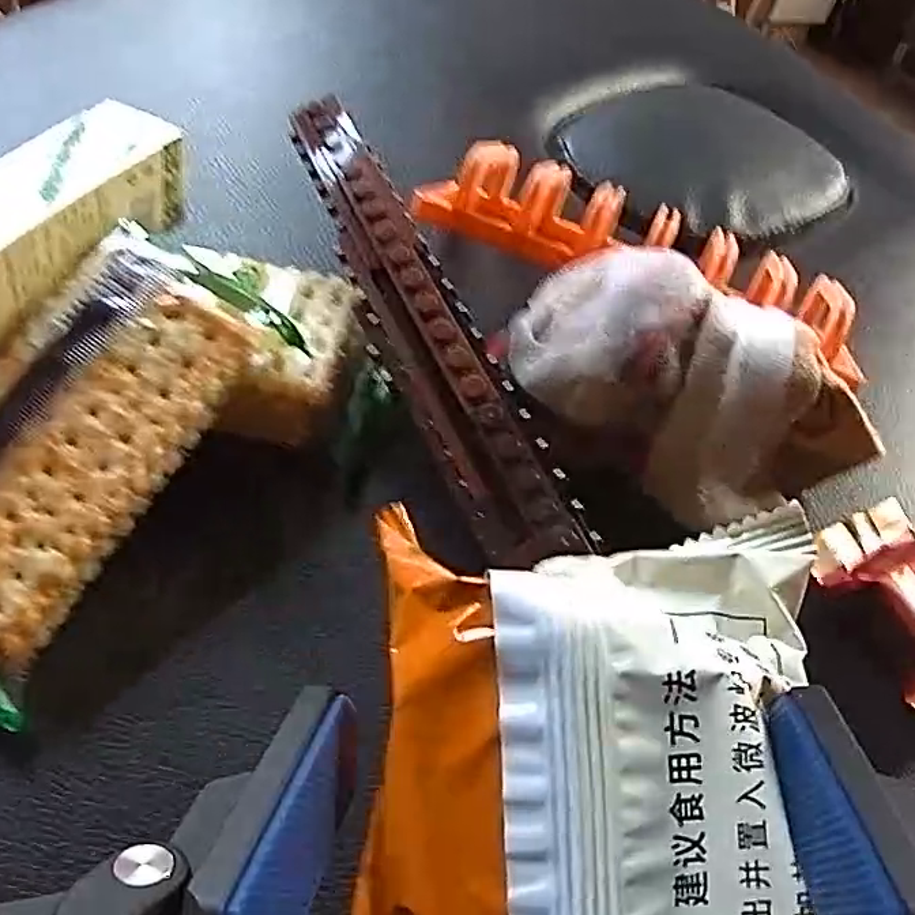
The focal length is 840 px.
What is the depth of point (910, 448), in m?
0.255
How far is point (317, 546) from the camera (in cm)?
18.1
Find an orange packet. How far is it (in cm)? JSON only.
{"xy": [426, 876], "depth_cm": 9.0}
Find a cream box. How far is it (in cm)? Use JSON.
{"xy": [52, 215], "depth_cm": 15.7}
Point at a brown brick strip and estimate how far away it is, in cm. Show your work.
Location: (440, 345)
Edge pixels: (383, 365), (469, 316)
Size in the image = √((469 - 383)² + (365 - 316)²) = 99 px
Real size ≈ 2.2 cm
Distance from the camera = focal length · real size / size in the image = 840 · 2.2 / 99 = 18.7 cm
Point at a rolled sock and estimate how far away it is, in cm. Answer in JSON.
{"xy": [671, 372], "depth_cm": 18.3}
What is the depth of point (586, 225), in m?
0.225
